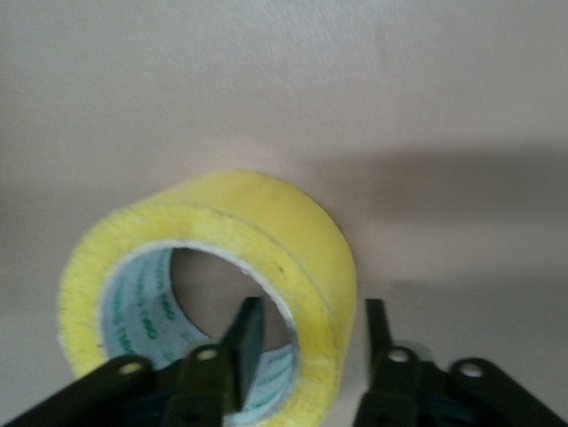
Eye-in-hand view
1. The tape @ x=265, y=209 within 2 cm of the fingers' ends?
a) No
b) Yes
a
